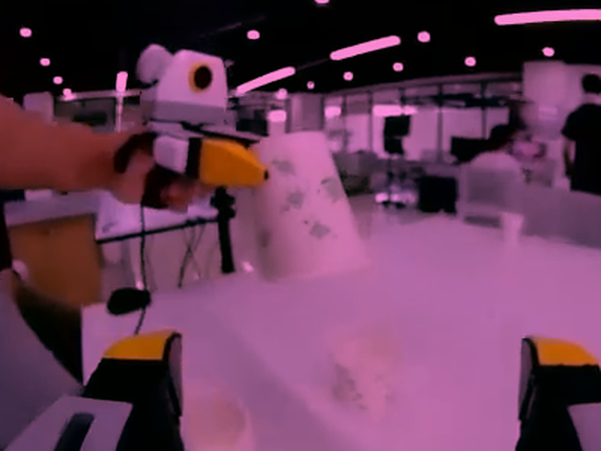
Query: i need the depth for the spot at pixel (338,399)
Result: 13.5 inches.
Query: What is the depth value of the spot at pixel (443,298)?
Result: 22.1 inches.
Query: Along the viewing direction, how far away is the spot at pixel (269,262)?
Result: 7.4 inches.
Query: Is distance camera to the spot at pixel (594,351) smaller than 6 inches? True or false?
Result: False.
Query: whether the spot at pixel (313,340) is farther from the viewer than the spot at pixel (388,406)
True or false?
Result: True.
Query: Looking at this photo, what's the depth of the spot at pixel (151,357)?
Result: 3.5 inches.
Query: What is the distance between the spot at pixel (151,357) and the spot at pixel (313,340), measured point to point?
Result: 16.1 inches.
